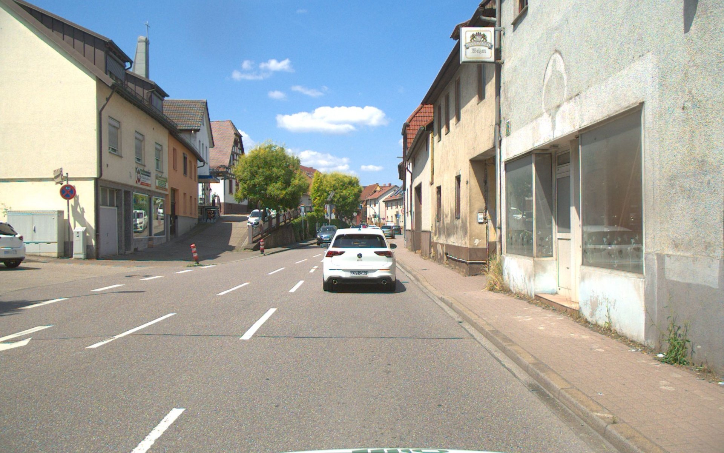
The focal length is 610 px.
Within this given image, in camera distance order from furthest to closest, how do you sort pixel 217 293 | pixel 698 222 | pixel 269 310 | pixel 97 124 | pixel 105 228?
pixel 105 228
pixel 97 124
pixel 217 293
pixel 269 310
pixel 698 222

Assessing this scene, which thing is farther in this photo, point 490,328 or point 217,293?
point 217,293

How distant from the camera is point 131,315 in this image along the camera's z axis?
10.4m

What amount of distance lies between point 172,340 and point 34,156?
20.3 metres

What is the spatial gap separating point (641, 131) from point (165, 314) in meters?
7.83

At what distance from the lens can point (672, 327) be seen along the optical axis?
6.15 m

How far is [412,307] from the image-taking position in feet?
37.9

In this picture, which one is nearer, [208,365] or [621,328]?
[208,365]

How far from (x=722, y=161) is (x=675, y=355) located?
186cm

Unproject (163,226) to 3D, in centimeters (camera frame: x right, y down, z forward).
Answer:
(-1237, 22, 3692)

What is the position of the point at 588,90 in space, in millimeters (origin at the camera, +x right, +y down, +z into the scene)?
(3062, -1742, 8446)

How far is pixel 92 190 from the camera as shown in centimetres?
2467

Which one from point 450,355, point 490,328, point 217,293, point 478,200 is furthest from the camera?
point 478,200

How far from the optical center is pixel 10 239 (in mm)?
18685

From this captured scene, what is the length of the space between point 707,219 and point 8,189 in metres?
26.0

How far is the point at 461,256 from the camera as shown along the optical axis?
17.7 meters

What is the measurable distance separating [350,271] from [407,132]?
77.2ft

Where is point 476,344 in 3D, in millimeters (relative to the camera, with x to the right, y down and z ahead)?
(1398, 1493, 7848)

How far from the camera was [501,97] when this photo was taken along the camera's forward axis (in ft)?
43.1

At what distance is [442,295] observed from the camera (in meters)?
13.2

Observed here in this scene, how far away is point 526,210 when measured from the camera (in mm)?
12703

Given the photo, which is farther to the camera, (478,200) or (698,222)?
(478,200)

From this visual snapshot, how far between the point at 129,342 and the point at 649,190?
652 centimetres
